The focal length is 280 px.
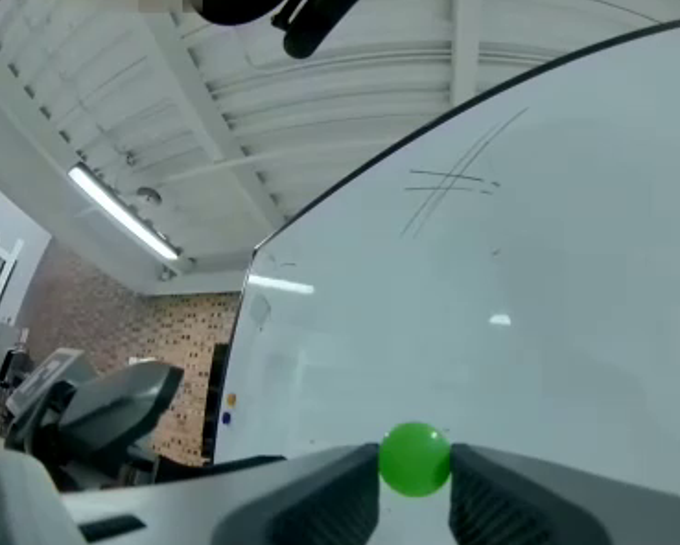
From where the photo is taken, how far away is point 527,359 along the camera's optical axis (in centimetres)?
18.1

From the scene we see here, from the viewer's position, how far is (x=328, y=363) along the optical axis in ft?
1.230

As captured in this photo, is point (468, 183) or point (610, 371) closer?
point (610, 371)

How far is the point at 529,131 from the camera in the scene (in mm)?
272

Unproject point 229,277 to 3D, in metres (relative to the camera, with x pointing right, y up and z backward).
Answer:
(-1.280, -0.040, -3.287)

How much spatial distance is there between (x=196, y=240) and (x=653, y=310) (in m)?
3.610

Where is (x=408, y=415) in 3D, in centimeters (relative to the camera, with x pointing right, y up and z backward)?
(6.2, -14.1, -24.7)

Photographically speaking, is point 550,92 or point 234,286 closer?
point 550,92

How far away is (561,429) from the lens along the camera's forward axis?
5.45 inches

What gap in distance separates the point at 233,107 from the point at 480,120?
190.5cm

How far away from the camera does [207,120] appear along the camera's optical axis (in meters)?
1.714

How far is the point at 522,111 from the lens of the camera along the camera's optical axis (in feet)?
0.965

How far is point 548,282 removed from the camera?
7.57 inches

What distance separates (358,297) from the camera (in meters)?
0.383

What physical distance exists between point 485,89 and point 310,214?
1438 millimetres

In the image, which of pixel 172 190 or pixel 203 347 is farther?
pixel 203 347

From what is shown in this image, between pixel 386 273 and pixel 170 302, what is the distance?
3802mm

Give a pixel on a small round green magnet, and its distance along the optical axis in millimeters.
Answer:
[417, 461], 95 millimeters
